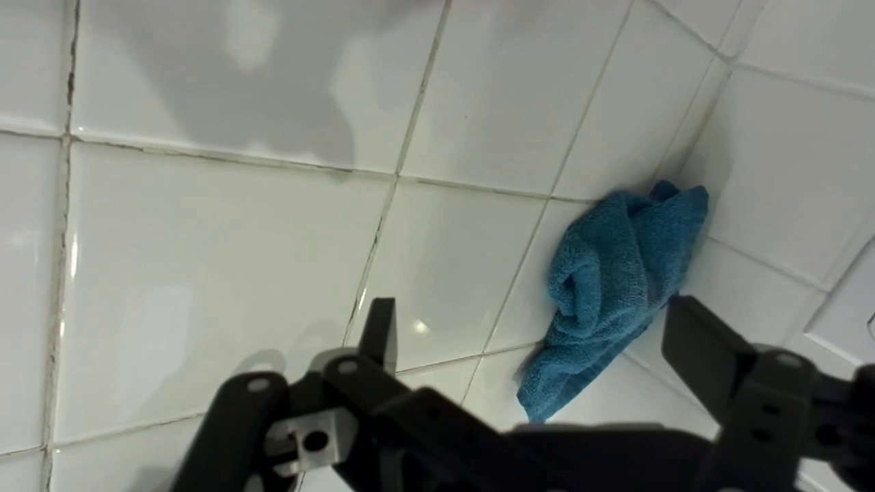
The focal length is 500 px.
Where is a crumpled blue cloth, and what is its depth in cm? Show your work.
Position in the image: (608, 280)
Edges: (522, 378), (681, 190)
Span in pixels = √((681 - 522)² + (378 - 190)²) = 246 px
Actual span ≈ 16.8 cm
Depth = focal length · actual span / span in pixels = 500 · 16.8 / 246 = 34.1 cm
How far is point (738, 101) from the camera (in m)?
0.339
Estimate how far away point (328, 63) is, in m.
0.168
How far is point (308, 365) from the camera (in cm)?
23.2
